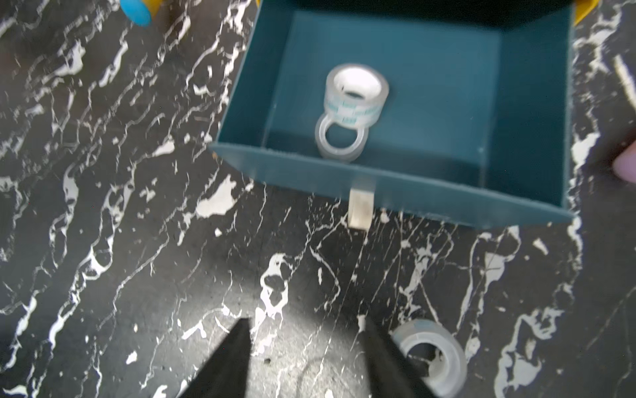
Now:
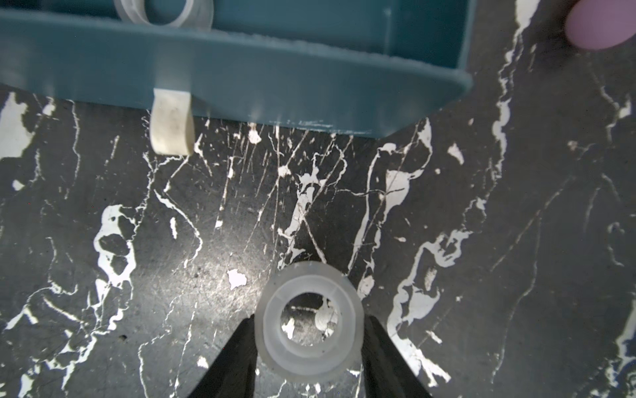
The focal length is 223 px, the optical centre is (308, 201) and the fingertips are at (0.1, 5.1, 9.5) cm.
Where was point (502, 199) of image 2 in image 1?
[586, 286]
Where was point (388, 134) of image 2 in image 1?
[485, 227]
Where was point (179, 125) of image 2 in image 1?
[368, 212]
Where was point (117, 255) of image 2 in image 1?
[275, 291]
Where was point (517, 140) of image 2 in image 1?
[590, 241]
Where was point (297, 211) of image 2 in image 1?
[415, 275]
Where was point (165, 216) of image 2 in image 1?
[314, 266]
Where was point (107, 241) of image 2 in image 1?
[270, 280]
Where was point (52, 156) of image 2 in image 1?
[244, 216]
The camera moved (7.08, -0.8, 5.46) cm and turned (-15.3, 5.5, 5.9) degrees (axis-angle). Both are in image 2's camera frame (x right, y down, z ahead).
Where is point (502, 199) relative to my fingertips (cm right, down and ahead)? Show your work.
Same point in image 1: (586, 286)
Lens distortion: small, but non-square pixels can throw off triangulation
Depth ~ 12.1 cm
Right of the camera = (x - centre x) * depth / focal length = (502 - 308) * 12.1 / 223 = 10.5 cm
Down from the camera = (y - centre y) * depth / focal length = (199 - 201) * 12.1 / 223 = -0.1 cm
Offset = (right, down, depth) - fingertips = (10.5, -0.1, 12.1) - (0.1, 5.1, 9.5) = (10.4, -5.2, 2.6) cm
Would the fingertips close on that exact spot? no
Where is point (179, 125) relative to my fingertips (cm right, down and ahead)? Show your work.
Same point in image 1: (368, 212)
Lens distortion: small
With the camera's turn undone = (368, 212) rotated by (15.3, -5.5, -5.9) degrees = (344, 147)
Disparity in x = 344 - 179 = 165 px
Pixels from centre = 344 - 308 = 36 px
Depth = (focal length * move right - pixels from centre * move ahead) / disparity = (223 * 7.08 - 36 * 5.46) / 165 = (1578.84 - 196.56) / 165 = 1382.28 / 165 = 8.4 cm
Right of the camera ~ -4.8 cm
Down from the camera ~ -2.7 cm
Offset = (right, down, depth) - fingertips = (-4.8, -2.7, 8.4) - (0.1, 5.1, 9.5) = (-4.9, -7.8, -1.1) cm
Would the fingertips close on that exact spot? no
